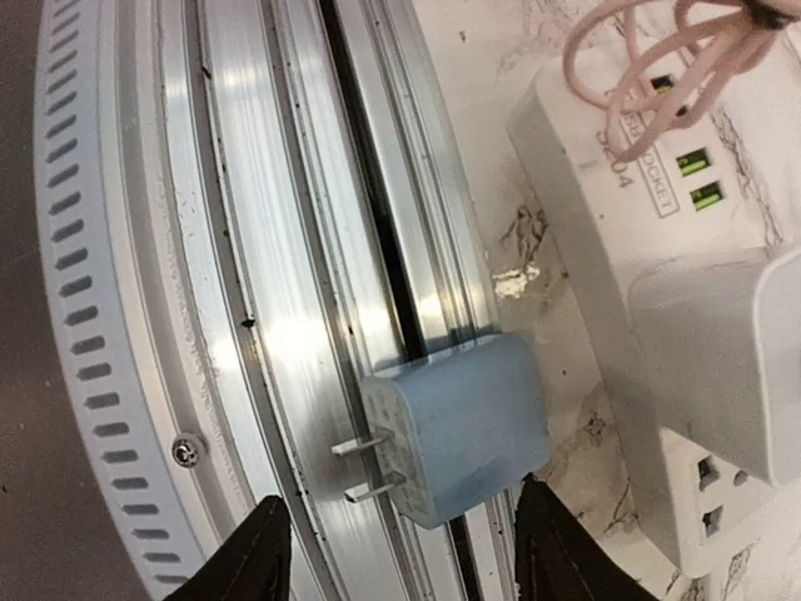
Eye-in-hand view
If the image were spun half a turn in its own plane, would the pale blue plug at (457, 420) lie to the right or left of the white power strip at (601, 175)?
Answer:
Right
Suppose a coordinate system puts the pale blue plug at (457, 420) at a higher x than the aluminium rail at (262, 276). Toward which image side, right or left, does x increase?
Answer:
Right
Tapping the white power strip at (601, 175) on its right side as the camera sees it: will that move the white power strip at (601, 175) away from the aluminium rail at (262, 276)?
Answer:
No
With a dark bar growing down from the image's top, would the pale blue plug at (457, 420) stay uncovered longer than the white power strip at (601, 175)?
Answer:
Yes
